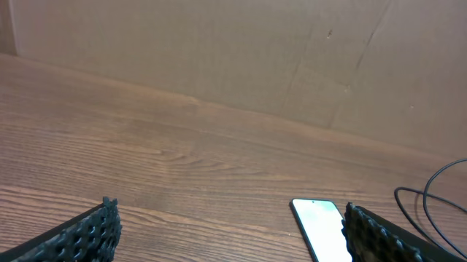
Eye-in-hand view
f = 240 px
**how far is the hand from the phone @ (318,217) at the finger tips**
28.4 cm

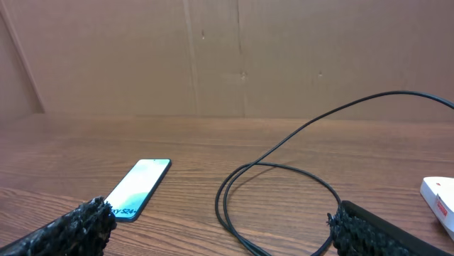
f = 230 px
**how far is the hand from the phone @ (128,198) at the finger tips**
33.7 cm

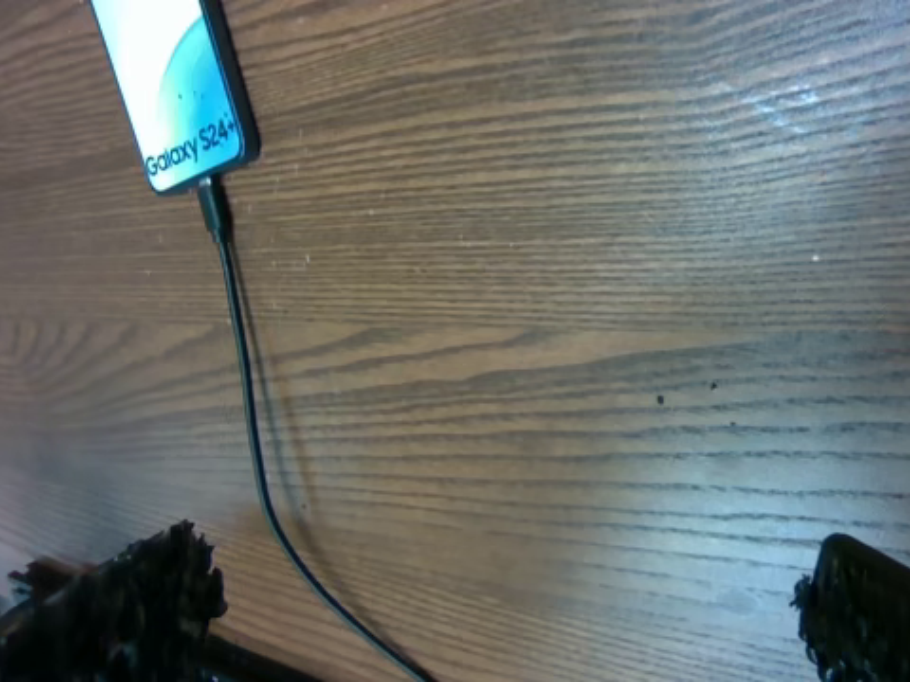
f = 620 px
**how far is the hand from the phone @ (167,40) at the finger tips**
27.2 cm

